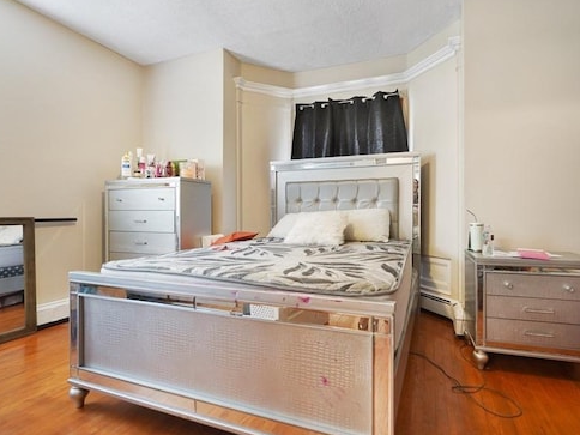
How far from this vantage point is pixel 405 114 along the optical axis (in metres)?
3.13

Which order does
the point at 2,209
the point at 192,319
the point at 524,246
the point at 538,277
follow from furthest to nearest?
the point at 2,209 > the point at 524,246 > the point at 538,277 > the point at 192,319

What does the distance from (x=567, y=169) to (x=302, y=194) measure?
213 centimetres

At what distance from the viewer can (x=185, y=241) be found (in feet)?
9.43

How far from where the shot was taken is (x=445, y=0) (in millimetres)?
2284

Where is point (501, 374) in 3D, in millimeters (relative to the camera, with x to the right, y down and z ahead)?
(1262, 932, 1732)

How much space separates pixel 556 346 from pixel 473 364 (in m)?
0.46

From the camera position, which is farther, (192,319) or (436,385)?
(436,385)

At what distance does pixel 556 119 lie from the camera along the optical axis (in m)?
1.96

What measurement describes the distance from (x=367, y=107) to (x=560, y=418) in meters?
2.88

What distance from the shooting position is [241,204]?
3.44m

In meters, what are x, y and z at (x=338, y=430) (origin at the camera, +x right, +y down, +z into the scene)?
(0.17, 0.71, 1.02)

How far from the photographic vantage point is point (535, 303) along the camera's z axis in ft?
5.42

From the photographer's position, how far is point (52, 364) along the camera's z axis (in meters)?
2.04

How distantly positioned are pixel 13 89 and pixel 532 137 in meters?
4.00

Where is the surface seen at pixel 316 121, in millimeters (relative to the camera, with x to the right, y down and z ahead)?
(320, -1093, 3421)

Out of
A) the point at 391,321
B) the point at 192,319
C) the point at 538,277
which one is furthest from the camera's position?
the point at 538,277

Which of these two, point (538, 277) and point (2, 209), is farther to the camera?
point (2, 209)

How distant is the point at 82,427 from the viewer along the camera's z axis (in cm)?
142

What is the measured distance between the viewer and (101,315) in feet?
4.91

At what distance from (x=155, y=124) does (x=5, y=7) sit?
54.3 inches

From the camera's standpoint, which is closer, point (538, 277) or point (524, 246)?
point (538, 277)

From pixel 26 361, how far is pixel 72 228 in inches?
51.7
